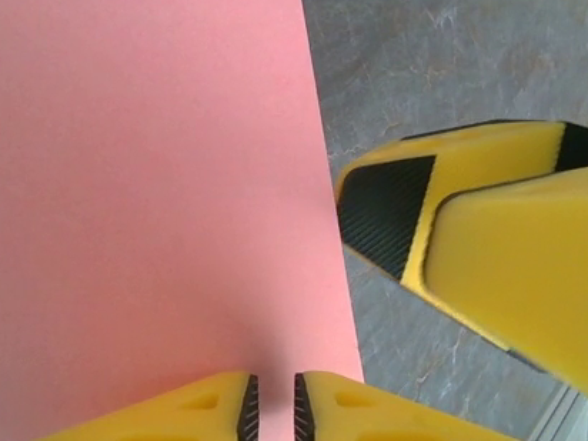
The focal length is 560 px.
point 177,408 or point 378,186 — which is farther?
point 378,186

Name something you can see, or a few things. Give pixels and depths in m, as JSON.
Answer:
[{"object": "pink paper", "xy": [106, 130], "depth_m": 0.084}]

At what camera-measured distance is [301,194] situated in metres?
0.11

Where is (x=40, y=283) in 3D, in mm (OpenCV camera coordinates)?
(-39, 10, 84)

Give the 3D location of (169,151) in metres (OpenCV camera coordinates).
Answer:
(-0.020, -0.011, 0.090)

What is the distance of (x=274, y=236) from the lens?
0.10m

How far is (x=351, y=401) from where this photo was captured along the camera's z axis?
0.267ft

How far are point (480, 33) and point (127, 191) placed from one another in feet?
0.94

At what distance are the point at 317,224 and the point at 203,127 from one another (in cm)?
3.0

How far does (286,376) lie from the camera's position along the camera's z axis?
0.351 ft

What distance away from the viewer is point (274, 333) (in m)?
0.10

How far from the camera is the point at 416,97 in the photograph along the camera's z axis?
0.27 meters

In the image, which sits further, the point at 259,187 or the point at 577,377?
the point at 259,187

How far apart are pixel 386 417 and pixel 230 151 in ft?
0.16

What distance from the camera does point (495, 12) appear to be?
333 mm

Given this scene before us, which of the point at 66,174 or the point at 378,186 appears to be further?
the point at 378,186

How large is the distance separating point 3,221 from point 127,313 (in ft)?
0.08

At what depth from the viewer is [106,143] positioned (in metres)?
0.09
